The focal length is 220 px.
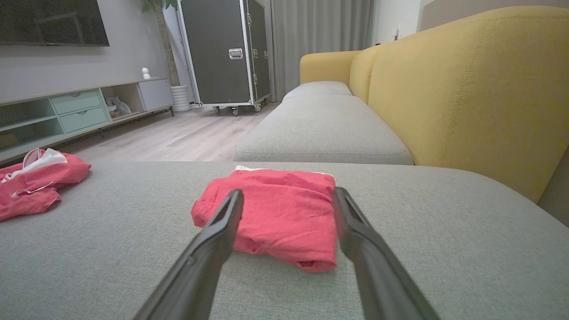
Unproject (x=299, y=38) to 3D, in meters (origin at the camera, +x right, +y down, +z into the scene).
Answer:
(0.218, -2.076, 3.223)

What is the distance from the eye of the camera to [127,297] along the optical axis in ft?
0.677

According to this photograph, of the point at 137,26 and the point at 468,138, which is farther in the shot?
the point at 137,26

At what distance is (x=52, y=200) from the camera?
34.1 centimetres

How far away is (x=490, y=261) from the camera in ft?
0.725

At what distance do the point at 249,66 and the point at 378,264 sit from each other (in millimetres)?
2756

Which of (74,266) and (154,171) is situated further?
(154,171)

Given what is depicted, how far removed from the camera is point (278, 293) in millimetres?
203

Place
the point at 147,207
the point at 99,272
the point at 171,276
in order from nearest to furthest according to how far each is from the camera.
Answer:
the point at 171,276
the point at 99,272
the point at 147,207

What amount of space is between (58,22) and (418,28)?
9.573ft

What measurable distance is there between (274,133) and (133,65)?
294.8 centimetres

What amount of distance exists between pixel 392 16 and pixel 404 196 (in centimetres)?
249.8

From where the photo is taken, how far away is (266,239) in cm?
20.1

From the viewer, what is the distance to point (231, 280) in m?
0.215

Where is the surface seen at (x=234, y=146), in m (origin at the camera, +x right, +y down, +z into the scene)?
(-0.400, -0.250, 1.741)

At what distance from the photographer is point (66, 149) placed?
192.8 cm

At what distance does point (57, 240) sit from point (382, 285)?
0.396m

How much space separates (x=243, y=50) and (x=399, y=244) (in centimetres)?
266.4

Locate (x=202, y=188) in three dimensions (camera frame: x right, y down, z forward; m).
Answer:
(-0.138, 0.018, 0.368)

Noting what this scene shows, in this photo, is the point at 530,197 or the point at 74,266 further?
the point at 530,197

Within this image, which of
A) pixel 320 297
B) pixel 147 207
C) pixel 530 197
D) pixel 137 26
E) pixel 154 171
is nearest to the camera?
pixel 320 297

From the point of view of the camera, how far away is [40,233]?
0.290 m

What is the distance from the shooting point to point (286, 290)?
0.204 metres
